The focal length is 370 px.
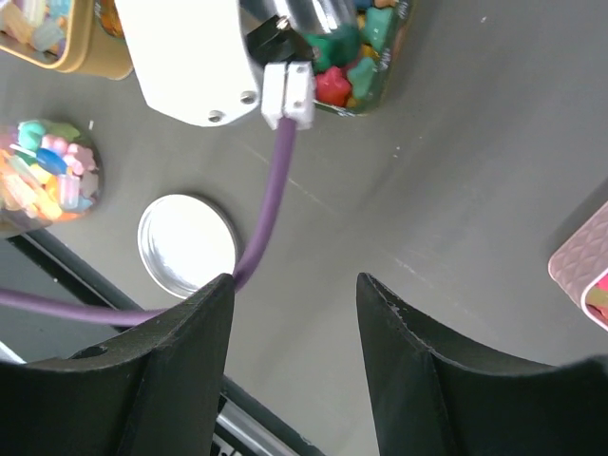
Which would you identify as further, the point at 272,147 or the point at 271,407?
the point at 271,407

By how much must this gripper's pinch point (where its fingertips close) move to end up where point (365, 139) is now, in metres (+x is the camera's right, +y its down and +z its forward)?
(0.044, -0.080, 0.094)

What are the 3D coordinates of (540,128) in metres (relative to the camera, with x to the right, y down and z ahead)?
(0.136, -0.059, 0.213)

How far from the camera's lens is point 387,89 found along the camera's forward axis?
0.231 m

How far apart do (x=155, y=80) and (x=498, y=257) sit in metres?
0.219

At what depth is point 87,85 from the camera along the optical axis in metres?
0.292

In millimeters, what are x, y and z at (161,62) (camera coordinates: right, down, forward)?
(-53, -62, 136)

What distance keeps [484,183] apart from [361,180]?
0.249 ft

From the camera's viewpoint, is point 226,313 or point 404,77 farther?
point 404,77

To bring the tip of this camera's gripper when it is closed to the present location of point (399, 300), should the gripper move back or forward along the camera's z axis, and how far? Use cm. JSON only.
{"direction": "back", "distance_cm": 3.6}

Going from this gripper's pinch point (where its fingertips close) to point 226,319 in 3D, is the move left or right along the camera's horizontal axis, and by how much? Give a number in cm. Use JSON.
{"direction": "left", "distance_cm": 2.4}

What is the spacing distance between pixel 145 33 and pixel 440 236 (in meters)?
0.199

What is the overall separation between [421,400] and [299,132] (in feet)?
0.690

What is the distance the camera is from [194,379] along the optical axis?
0.309 feet

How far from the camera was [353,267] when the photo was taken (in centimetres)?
26.8

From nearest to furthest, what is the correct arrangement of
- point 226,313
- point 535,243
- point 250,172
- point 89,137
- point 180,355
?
point 180,355, point 226,313, point 535,243, point 250,172, point 89,137

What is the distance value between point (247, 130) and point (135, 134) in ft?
0.317

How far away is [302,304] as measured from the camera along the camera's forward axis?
0.947ft

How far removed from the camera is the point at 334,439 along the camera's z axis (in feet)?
1.031

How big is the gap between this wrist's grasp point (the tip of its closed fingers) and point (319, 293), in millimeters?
136

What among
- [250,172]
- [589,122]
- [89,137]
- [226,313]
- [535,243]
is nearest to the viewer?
[226,313]

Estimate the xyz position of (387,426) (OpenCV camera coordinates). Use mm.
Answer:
(22, 52, 98)

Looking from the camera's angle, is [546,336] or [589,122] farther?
[546,336]

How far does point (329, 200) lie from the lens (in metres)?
0.261

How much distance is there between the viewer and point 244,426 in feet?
1.113

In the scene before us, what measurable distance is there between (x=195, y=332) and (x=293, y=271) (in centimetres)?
19.0

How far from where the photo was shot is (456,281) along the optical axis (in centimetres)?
25.0
